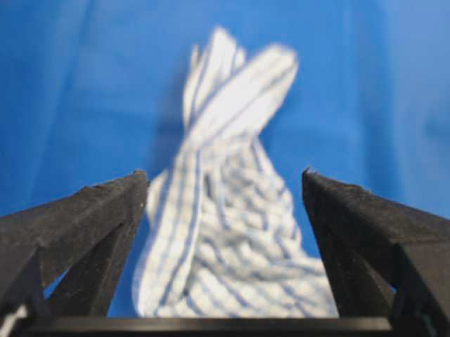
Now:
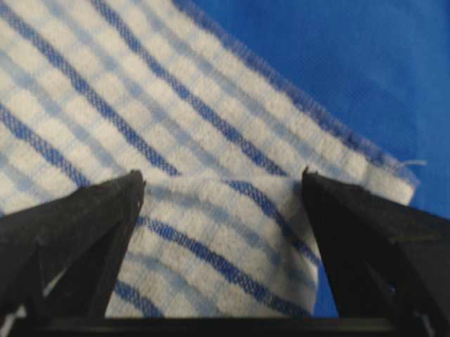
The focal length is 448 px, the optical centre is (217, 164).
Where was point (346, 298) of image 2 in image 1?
on the gripper
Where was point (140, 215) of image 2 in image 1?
moved
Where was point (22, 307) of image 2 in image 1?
on the gripper
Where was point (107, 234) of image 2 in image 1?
on the gripper
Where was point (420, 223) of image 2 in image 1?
on the gripper
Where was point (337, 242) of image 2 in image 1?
on the gripper
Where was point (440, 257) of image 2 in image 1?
on the gripper
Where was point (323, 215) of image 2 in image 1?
on the gripper
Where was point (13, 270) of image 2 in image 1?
on the gripper
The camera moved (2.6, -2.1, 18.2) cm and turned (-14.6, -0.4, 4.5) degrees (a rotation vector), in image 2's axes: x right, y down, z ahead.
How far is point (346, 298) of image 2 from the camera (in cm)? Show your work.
Same point in image 1: it moves with the camera, so can't triangulate
Depth ≈ 12.5 cm
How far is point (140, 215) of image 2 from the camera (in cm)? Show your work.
Same point in image 1: it moved, so can't triangulate
Depth ≈ 15.9 cm
